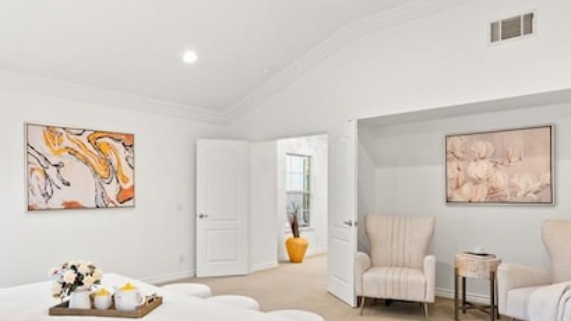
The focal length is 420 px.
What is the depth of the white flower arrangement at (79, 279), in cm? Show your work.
Edges: (52, 290), (102, 273)
Real size ~ 29.8 cm
Apparent size = sqrt((102 - 52)**2 + (290 - 273)**2) = 53 px
Depth = focal length * real size / apparent size = 420 * 29.8 / 53 = 236.2 cm
